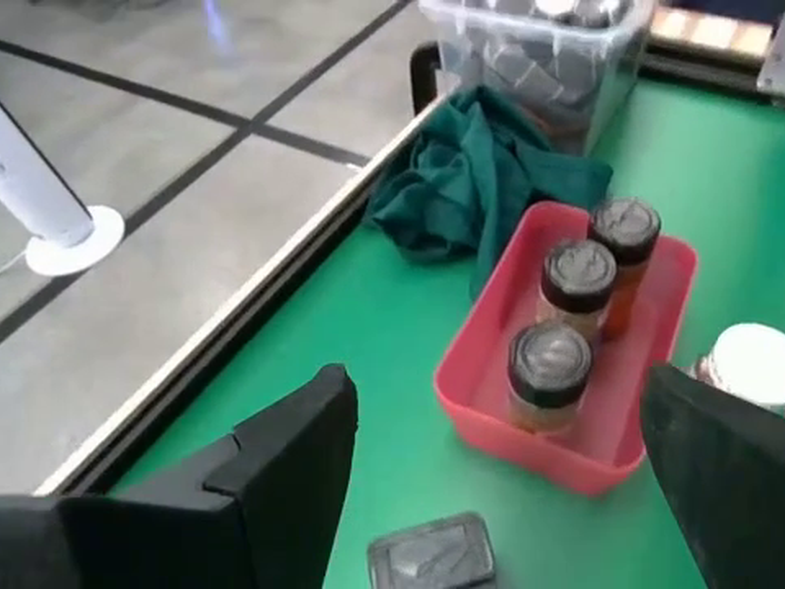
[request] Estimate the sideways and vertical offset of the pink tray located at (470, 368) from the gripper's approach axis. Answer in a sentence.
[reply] It's 0.4 cm right and 11.6 cm down in the gripper's frame.
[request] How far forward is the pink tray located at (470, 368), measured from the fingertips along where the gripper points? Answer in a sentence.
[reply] The approach depth from the fingertips to the pink tray is about 23.4 cm.
